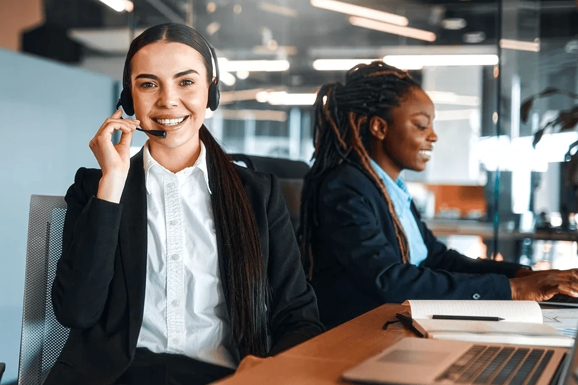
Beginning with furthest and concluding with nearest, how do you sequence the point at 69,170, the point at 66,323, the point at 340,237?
the point at 69,170 → the point at 340,237 → the point at 66,323

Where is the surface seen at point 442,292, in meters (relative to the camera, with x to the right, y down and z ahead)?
(0.40, 0.26, 1.69)

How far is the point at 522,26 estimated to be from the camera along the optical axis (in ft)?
12.9

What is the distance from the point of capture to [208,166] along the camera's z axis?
150 centimetres

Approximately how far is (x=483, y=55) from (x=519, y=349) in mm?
3299

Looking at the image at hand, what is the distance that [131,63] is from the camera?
4.86 feet

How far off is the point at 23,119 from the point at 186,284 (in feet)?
6.37

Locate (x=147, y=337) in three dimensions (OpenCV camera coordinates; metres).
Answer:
(-0.29, 0.30, 1.34)

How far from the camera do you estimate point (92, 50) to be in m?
3.59

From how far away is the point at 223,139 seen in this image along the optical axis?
4434 mm

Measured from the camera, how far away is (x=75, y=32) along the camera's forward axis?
11.6ft

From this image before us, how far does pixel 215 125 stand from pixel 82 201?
9.85ft

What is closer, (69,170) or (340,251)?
(340,251)

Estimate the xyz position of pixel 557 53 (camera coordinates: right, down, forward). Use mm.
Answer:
(1582, -818, 3847)

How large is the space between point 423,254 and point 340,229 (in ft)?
1.42

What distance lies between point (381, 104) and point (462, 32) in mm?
2242

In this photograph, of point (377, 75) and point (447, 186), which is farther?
point (447, 186)

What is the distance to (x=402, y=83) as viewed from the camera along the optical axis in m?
2.17

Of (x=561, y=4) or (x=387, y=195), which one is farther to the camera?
(x=561, y=4)

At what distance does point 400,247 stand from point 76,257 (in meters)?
1.04

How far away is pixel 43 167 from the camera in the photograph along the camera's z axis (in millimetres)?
3068

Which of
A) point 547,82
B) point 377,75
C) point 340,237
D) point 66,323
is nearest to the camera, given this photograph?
point 66,323

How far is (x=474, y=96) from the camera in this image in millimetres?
4022
